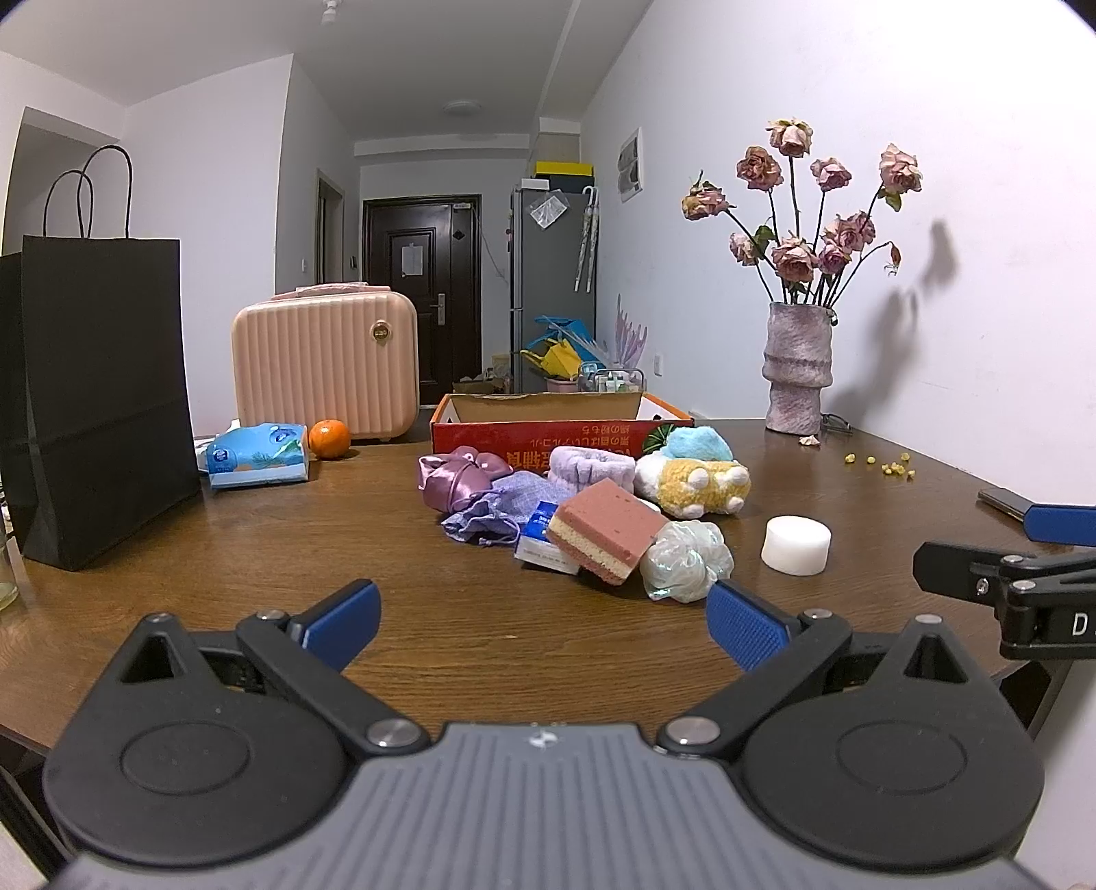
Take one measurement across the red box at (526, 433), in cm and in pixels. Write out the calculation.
Real size ~ 27.2 cm
Endpoints: (431, 434), (651, 432)
Size in pixels = sqrt((651 - 431)**2 + (434 - 432)**2) = 220 px
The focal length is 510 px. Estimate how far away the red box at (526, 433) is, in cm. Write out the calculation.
Depth = focal length * real size / size in pixels = 510 * 27.2 / 220 = 63.1 cm
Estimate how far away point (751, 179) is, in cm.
67.8
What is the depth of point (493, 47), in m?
2.50
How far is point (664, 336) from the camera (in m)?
2.17
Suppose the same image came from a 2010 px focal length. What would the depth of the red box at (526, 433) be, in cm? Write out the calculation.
Depth = focal length * real size / size in pixels = 2010 * 27.2 / 220 = 248.5 cm
